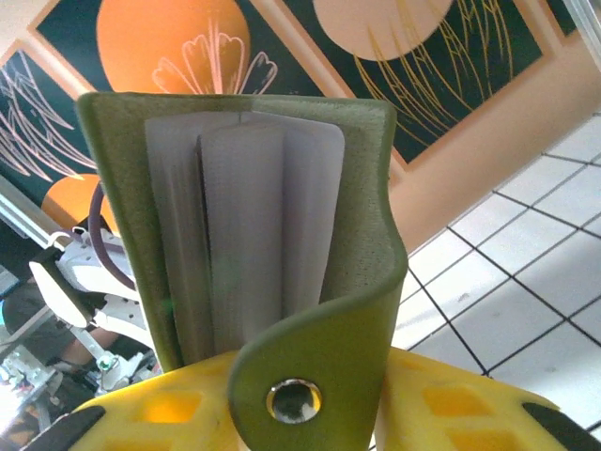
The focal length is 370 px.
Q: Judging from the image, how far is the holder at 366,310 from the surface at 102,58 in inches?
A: 30
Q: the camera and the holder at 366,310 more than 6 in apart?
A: No.
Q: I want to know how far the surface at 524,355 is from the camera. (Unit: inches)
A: 15
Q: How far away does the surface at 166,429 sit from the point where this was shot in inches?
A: 2
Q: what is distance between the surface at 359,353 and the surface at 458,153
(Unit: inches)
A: 29
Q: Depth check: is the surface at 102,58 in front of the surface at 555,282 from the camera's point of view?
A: No.
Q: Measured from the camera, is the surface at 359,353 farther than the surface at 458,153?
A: No.
